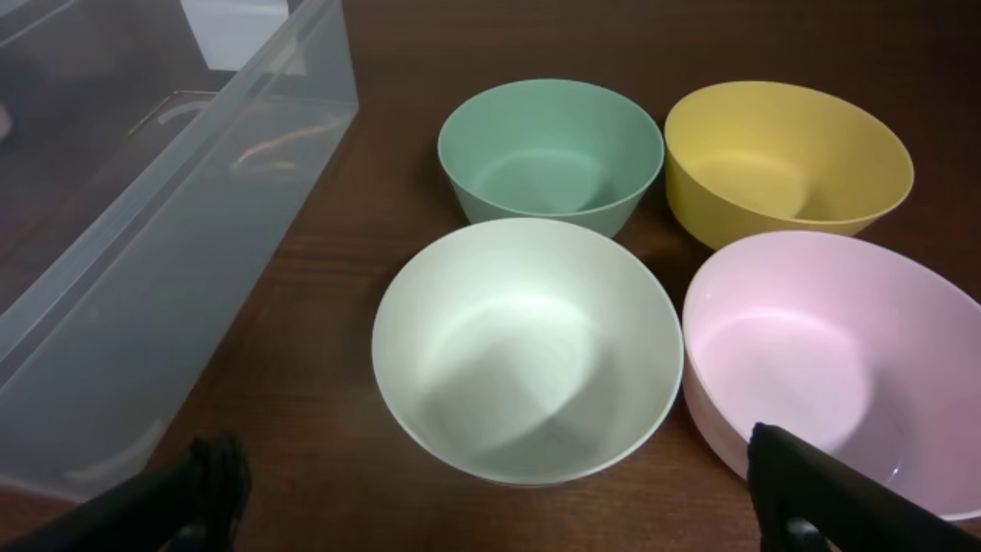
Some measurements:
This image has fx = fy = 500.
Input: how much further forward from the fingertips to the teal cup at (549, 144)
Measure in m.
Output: 0.264m along the approach axis.
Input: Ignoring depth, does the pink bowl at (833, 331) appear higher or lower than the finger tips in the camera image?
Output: In the camera image, the pink bowl at (833, 331) appears higher than the finger tips.
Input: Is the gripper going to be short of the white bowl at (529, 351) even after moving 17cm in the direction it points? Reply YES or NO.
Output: NO.
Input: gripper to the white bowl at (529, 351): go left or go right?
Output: Easy: right.
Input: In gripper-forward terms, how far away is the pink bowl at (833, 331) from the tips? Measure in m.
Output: 0.130m ahead.
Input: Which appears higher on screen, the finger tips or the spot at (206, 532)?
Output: In the image, the finger tips appear higher than the spot at (206, 532).
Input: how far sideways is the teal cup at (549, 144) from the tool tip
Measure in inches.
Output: Looks like 1.6in to the right.
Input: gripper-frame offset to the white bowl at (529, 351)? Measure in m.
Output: It's 0.020m to the right, 0.062m down and 0.131m forward.
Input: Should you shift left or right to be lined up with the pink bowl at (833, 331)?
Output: I'd say right.
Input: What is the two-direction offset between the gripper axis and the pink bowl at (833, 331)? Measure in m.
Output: To line the gripper up with the pink bowl at (833, 331) in its own frame, it should move 0.163m to the right and 0.051m down.
